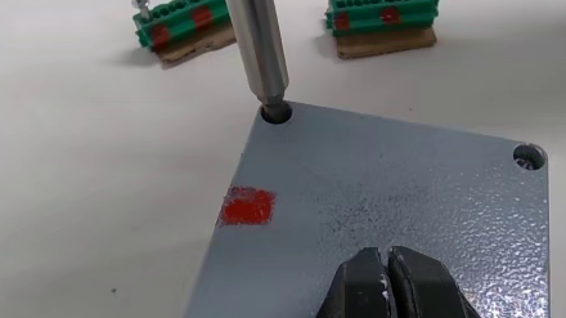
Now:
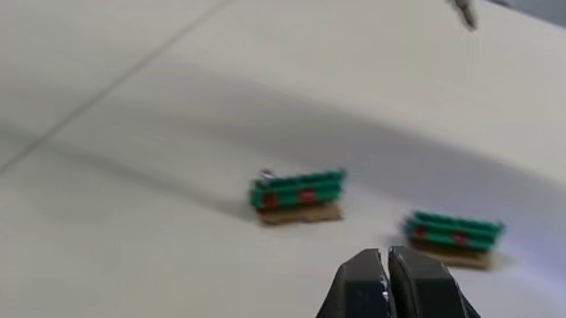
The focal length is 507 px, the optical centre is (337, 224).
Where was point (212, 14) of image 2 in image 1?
out of view
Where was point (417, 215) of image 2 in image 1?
[335, 3]
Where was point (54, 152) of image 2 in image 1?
out of view
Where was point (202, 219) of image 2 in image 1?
[87, 79]
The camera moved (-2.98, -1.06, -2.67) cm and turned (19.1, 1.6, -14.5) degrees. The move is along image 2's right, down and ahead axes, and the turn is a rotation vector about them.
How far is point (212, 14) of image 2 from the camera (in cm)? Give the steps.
Match in image 1: out of view, so can't triangulate
Depth by eye ≈ 36.7 cm
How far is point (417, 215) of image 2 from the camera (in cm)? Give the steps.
Match in image 1: (335, 3)
Lens distortion: small
Corrected for the turn = (335, 3) rotated by (-19.1, -1.6, 14.5) degrees = (352, 187)
Shift in x = 352 - 417 = -65 px
Pixels from centre = 352 - 337 = 15 px
Depth = (focal length × move right - pixels from centre × move ahead) / shift = (507 × (-2.98) - 15 × (-2.67)) / (-65) = (-1510.86 - (-40.05)) / (-65) = -1470.81 / (-65) = 22.6 cm
